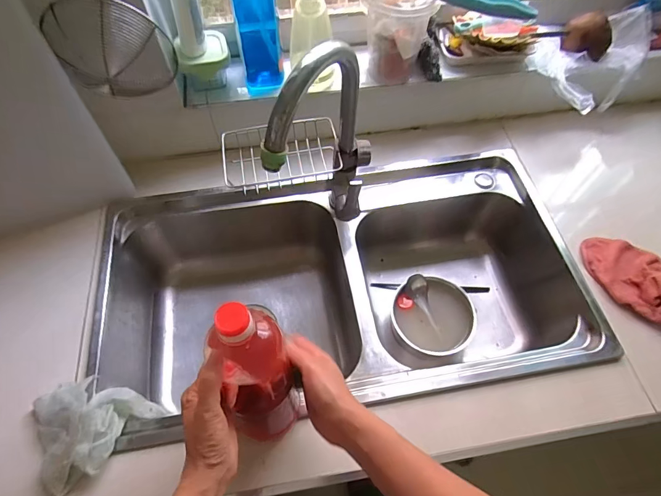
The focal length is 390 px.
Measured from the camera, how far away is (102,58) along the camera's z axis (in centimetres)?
53.3

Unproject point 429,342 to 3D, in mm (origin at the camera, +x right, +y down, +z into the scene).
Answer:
(189, 180, 750)

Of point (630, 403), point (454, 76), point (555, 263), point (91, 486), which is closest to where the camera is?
point (91, 486)

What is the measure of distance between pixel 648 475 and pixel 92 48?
197.0cm

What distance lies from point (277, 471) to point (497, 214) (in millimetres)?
590

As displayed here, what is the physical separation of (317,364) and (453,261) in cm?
54.4

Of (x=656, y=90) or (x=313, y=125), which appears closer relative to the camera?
(x=313, y=125)

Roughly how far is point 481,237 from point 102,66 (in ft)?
2.363

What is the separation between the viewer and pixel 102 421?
0.507 meters

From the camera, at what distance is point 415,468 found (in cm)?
36.1

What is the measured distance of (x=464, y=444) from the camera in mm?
544

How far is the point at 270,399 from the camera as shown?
1.438 feet

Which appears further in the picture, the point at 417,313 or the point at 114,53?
the point at 417,313

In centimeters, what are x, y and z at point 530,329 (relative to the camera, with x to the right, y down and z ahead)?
(38.3, 15.5, 75.3)

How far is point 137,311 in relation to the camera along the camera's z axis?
0.717 meters

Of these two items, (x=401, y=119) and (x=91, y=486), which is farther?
(x=401, y=119)

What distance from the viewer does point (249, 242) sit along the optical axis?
840 millimetres

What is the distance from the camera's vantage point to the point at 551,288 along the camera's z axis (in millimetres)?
699

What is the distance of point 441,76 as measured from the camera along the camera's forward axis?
726mm

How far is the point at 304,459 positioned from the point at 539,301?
50.5 centimetres

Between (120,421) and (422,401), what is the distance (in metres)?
0.417

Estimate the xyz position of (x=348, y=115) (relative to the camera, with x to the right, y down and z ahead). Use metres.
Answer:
(0.025, -0.187, 0.555)

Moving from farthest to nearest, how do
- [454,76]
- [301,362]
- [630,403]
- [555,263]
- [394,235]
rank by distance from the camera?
1. [394,235]
2. [454,76]
3. [555,263]
4. [630,403]
5. [301,362]
